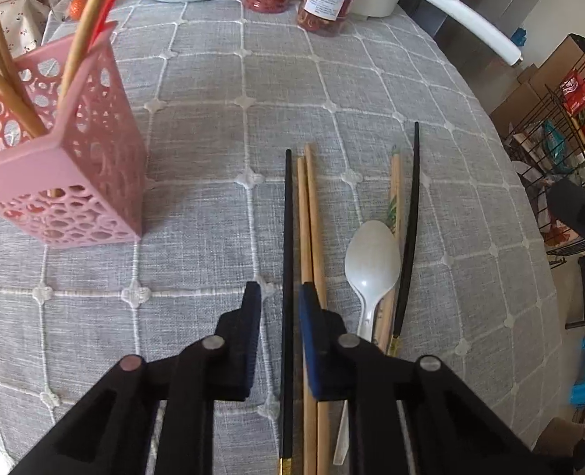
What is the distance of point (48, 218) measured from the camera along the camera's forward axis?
9.0 cm

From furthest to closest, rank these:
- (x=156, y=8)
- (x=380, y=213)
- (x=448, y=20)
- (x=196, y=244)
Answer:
(x=448, y=20)
(x=156, y=8)
(x=380, y=213)
(x=196, y=244)

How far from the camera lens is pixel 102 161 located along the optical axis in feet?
0.292

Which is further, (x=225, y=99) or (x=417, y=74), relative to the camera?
(x=417, y=74)

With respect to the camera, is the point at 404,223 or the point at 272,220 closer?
the point at 272,220

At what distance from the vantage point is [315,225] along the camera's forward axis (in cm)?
16.5

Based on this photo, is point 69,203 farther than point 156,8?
No

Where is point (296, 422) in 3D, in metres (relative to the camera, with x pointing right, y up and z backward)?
(0.003, -0.107, -0.129)

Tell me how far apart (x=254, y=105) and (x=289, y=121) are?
0.100 ft

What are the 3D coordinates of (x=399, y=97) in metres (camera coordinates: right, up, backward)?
(0.113, 0.143, -0.237)

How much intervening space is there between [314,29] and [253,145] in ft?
0.630

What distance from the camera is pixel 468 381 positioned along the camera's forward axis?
15.6 cm

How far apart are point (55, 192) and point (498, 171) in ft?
1.254

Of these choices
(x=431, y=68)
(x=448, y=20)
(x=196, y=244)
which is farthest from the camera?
(x=448, y=20)

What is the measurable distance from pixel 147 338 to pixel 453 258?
8.67 inches

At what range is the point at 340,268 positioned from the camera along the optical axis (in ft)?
0.542

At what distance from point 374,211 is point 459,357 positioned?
132mm

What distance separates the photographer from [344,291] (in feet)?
0.528

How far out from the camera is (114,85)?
0.092 metres

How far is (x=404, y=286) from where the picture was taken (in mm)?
167

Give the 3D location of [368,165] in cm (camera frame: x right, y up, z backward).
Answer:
(5.9, 5.5, -19.7)

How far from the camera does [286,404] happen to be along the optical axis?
129mm

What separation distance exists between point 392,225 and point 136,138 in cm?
17.6
